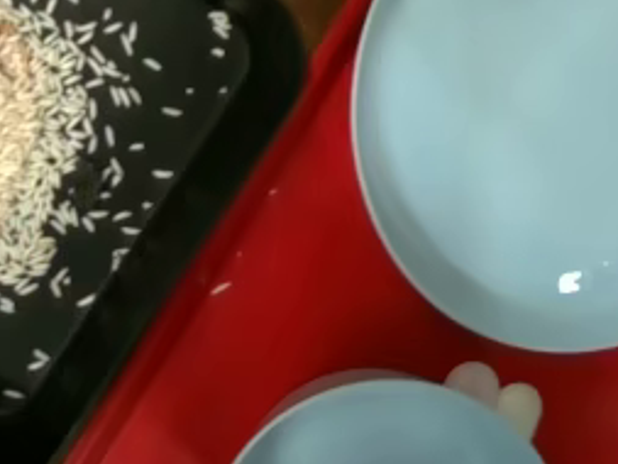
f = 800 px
Camera distance of the point at x=284, y=103?
[A] 52 cm
[B] 24 cm
[C] 11 cm
[D] 111 cm
B
how far is it the point at x=194, y=59 to the point at x=519, y=399
[A] 51 cm
[B] 26 cm
[C] 18 cm
[D] 36 cm
C
What's the depth to the point at x=262, y=101?
[A] 26 cm
[B] 43 cm
A
Please report the distance between the lens and the point at x=296, y=413.
[A] 18 cm
[B] 72 cm
[C] 29 cm
[D] 45 cm
C
How much distance separates the camera from the point at x=602, y=37?
[A] 51 cm
[B] 17 cm
[C] 29 cm
C
Which has the larger distance to the camera, the point at x=494, y=318 or the point at x=194, y=59?
[A] the point at x=194, y=59
[B] the point at x=494, y=318
B
